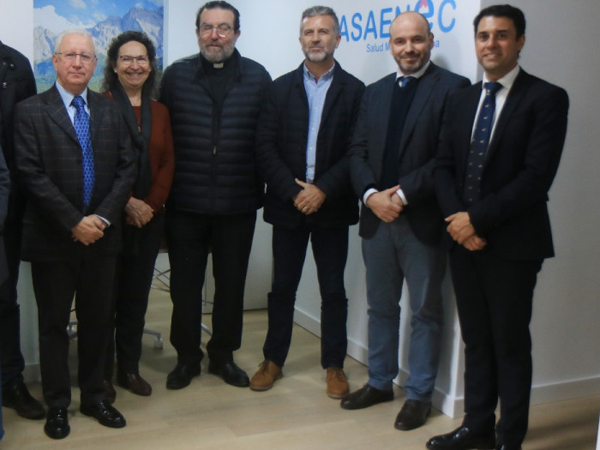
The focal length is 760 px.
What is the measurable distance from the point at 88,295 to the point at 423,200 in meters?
1.48

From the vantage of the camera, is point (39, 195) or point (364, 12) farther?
point (364, 12)

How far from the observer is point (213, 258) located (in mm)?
3784

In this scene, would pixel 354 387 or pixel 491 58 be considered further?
pixel 354 387

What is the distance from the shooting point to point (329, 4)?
4.54 m

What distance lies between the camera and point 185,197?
3588 millimetres

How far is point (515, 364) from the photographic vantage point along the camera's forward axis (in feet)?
9.81

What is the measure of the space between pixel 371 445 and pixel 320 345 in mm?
1415

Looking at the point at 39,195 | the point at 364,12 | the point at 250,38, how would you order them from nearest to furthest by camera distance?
the point at 39,195, the point at 364,12, the point at 250,38

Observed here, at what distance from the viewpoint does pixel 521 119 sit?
289 cm

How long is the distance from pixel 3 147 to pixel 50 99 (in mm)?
318

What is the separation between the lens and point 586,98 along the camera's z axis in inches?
141

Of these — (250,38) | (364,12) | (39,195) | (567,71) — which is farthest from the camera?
(250,38)

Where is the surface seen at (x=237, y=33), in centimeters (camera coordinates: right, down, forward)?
(-30, -92, 364)

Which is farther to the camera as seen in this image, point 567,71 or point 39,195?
point 567,71

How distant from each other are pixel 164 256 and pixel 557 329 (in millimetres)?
3344

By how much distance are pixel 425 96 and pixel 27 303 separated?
2108 mm

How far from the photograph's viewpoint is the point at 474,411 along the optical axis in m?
3.15

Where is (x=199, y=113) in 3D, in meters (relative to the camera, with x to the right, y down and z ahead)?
(-0.48, -0.53, 3.56)

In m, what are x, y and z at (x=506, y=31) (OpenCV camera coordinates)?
(0.76, -0.72, 2.93)

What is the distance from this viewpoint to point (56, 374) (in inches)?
122

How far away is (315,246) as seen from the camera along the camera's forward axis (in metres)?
3.75

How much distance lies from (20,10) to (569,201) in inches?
105
